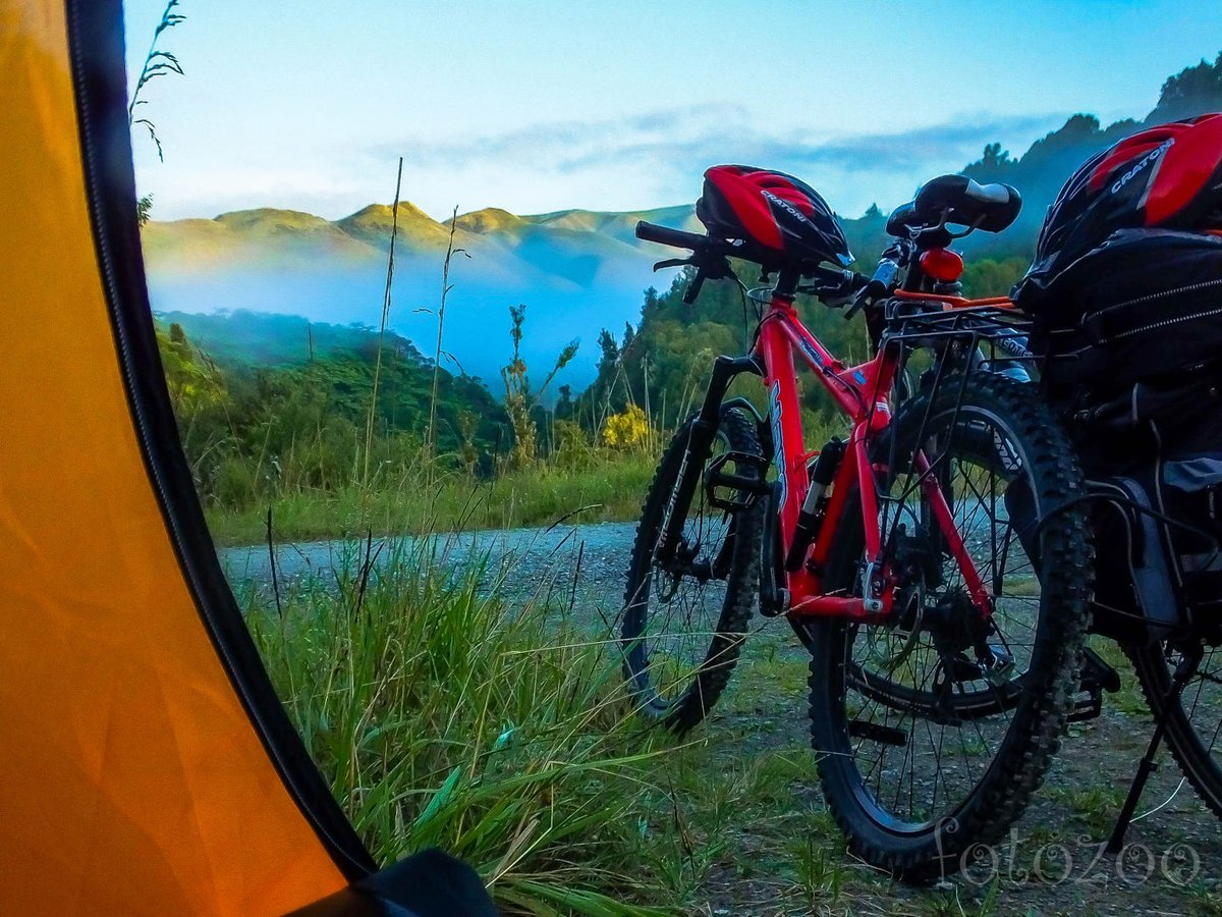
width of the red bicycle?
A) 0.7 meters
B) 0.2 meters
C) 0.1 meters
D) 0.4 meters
A
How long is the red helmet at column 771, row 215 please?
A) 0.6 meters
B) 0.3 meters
B
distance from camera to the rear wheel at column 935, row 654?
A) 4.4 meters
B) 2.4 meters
B
